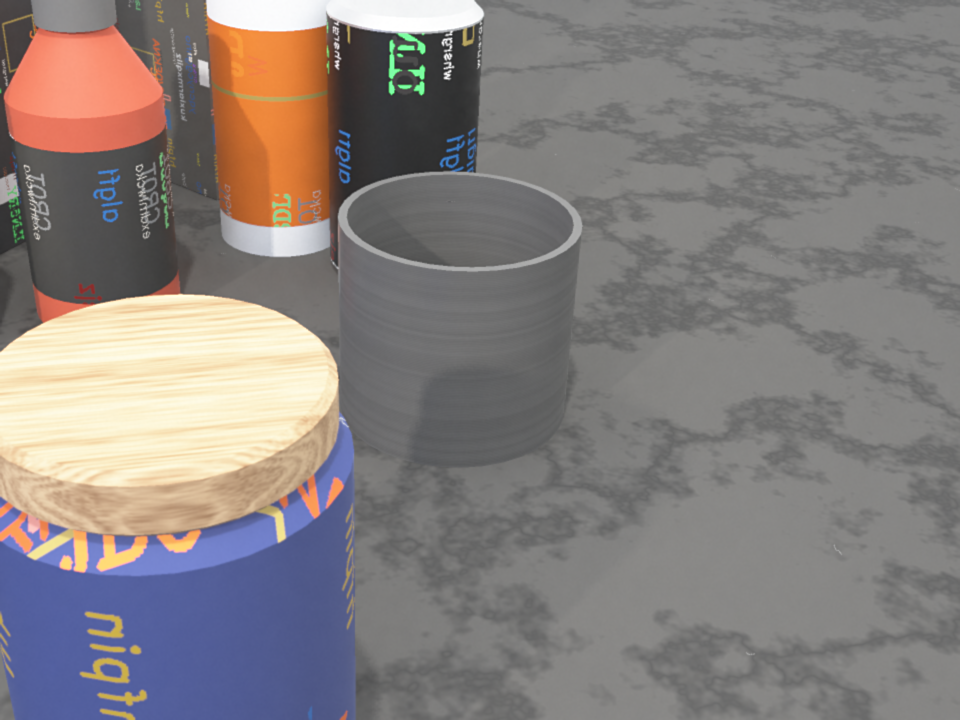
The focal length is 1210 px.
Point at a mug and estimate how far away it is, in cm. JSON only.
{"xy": [456, 328], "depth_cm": 39.9}
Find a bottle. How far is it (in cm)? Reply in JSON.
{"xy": [90, 163], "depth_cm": 45.8}
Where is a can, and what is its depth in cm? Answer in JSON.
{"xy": [400, 92], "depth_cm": 49.2}
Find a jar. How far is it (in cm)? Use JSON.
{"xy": [175, 517], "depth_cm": 22.1}
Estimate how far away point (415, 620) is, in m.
0.36
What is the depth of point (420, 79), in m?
0.49
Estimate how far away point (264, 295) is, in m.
0.53
